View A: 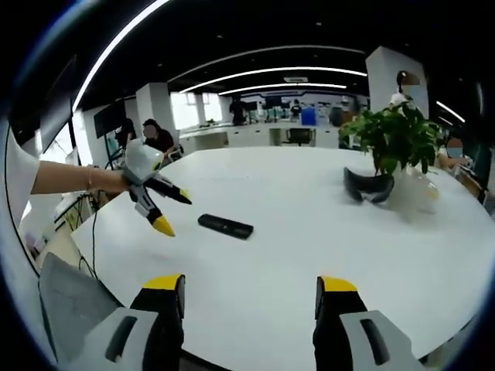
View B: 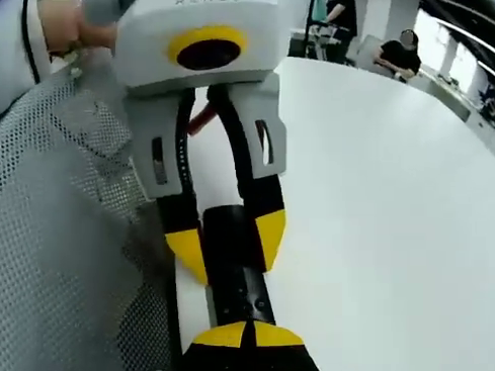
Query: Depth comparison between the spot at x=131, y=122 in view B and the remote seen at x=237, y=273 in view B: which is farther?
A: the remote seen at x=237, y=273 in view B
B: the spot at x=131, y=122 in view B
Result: A
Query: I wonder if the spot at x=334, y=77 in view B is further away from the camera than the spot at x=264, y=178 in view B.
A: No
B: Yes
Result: B
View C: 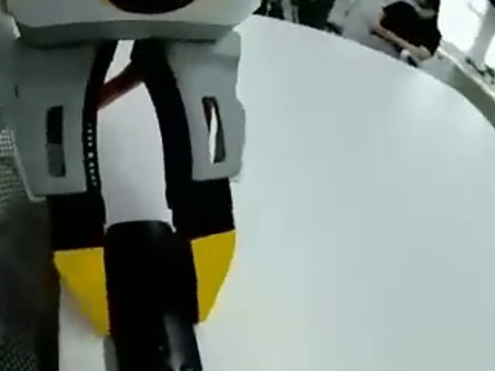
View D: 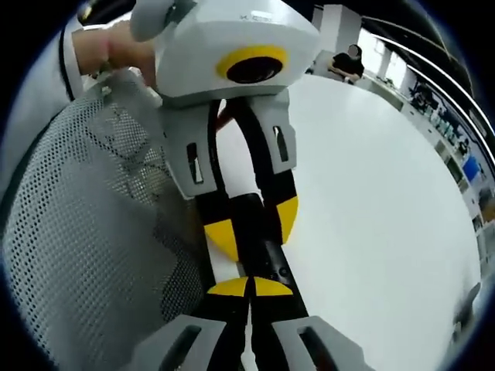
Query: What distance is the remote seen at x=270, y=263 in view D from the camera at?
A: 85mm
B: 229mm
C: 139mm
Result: C
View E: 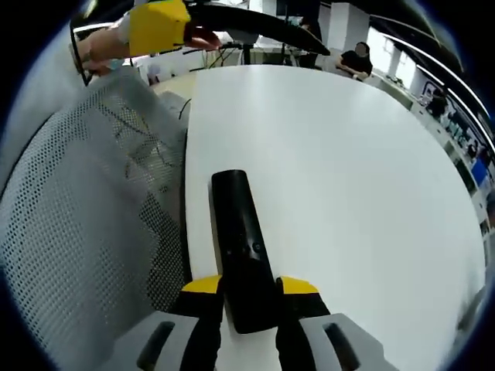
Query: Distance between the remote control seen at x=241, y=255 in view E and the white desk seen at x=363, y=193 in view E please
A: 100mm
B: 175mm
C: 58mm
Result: B
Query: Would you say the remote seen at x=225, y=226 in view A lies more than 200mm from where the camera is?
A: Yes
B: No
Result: A
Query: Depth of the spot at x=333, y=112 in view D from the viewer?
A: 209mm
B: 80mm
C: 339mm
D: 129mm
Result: C
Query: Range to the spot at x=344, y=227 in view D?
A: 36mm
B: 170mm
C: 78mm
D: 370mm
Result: B
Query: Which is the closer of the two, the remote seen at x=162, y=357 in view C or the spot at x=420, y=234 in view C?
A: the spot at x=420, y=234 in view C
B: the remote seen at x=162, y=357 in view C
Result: B
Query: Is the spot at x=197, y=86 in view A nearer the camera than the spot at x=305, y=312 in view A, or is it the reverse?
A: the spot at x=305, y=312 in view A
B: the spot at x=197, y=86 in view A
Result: A
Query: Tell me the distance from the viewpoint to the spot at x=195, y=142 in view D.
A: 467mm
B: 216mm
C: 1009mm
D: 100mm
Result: D
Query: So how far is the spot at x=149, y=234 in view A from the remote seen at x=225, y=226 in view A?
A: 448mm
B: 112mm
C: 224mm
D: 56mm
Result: C
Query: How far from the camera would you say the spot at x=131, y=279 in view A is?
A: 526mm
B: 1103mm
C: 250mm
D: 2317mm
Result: C
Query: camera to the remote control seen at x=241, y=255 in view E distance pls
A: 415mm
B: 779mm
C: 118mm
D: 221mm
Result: C
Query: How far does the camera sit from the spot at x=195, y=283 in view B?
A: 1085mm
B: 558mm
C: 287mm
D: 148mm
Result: D
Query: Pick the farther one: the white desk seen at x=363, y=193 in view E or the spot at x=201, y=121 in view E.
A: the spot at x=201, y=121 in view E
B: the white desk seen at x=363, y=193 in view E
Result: A
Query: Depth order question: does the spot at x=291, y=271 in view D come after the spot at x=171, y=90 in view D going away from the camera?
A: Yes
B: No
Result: A
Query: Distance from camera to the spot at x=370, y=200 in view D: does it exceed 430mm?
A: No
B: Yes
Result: A
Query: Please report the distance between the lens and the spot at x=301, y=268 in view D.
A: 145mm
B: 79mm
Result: A
